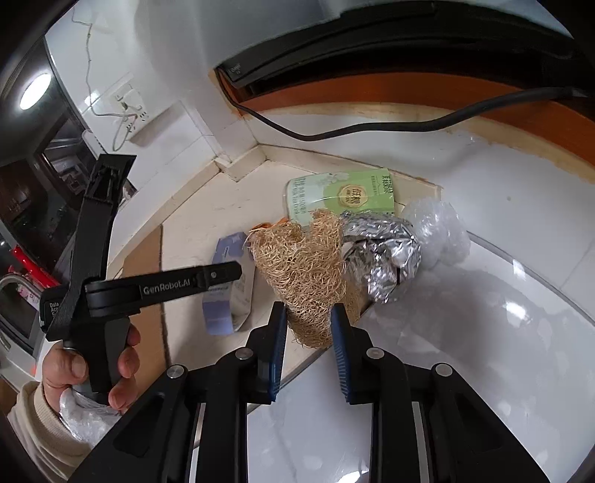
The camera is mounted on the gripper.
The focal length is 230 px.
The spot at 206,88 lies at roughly 323 mm from the camera.
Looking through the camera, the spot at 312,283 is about 116 mm away.
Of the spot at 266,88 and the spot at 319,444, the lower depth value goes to the spot at 319,444.
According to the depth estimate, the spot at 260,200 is 356 mm from the camera.
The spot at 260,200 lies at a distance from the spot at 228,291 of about 207 mm.
